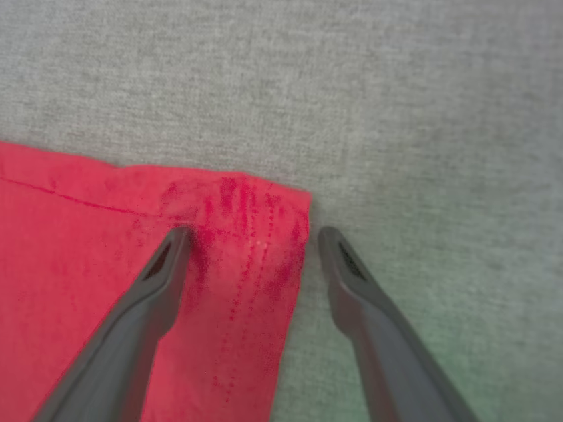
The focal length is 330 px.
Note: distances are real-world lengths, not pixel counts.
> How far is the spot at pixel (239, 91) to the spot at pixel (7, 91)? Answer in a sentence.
The spot at pixel (239, 91) and the spot at pixel (7, 91) are 3.7 in apart.
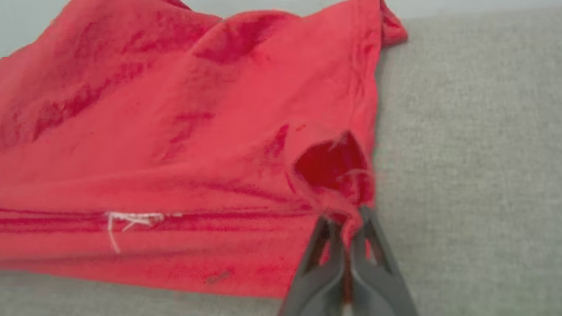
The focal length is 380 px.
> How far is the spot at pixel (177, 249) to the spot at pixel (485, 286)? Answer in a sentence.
The spot at pixel (177, 249) and the spot at pixel (485, 286) are 4.5 in apart.
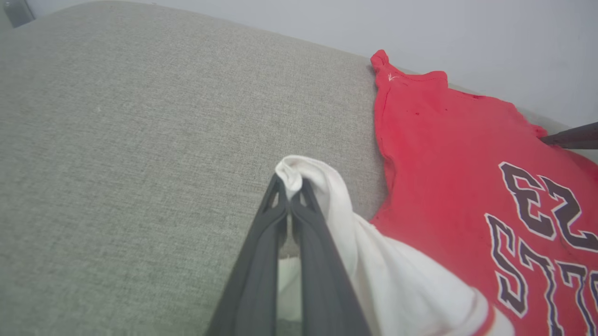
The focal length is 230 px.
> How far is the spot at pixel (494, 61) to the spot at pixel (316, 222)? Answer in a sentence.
The spot at pixel (494, 61) and the spot at pixel (316, 222) are 25.8 in apart.
